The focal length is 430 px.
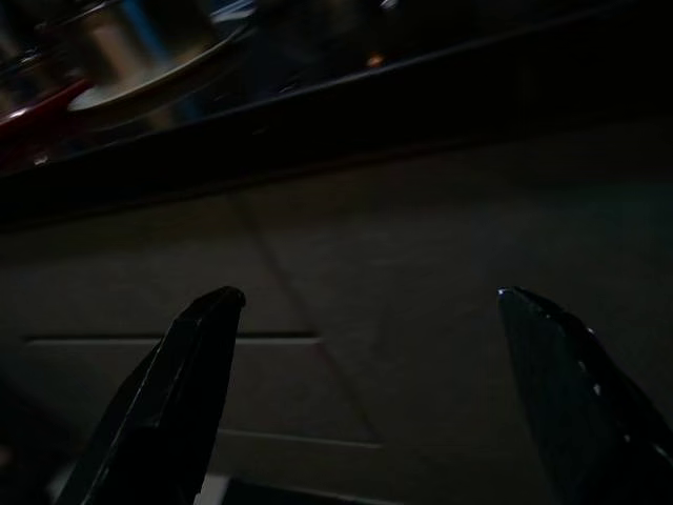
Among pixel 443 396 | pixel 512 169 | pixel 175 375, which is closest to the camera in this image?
pixel 175 375

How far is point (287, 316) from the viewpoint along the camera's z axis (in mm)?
418

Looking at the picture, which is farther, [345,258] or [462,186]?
[345,258]

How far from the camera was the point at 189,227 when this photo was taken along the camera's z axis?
1.187 feet

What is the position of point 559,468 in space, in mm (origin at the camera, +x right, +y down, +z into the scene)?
(40, 41, 78)

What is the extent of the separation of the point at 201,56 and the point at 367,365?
337 millimetres

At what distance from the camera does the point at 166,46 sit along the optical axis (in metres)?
0.379

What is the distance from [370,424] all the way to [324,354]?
0.161 m

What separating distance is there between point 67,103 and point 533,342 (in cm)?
53.0

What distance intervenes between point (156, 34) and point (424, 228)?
0.289 meters

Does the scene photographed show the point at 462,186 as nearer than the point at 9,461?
Yes

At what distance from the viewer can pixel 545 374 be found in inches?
3.34

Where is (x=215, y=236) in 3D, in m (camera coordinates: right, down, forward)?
(-0.106, -0.010, 0.361)

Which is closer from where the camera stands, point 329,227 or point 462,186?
point 462,186

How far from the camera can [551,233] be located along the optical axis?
10.44 inches

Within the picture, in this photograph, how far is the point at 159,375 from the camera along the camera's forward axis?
2.81 inches

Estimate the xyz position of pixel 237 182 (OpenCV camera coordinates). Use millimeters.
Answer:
(-72, -46, 298)

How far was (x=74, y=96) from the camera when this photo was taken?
461 mm

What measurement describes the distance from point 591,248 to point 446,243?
8.9cm

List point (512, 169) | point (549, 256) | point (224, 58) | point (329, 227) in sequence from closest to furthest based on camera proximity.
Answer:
point (512, 169) < point (549, 256) < point (329, 227) < point (224, 58)

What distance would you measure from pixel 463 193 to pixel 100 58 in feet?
1.094

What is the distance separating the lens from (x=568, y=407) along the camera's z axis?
7.6 centimetres

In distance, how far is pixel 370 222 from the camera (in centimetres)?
30.1
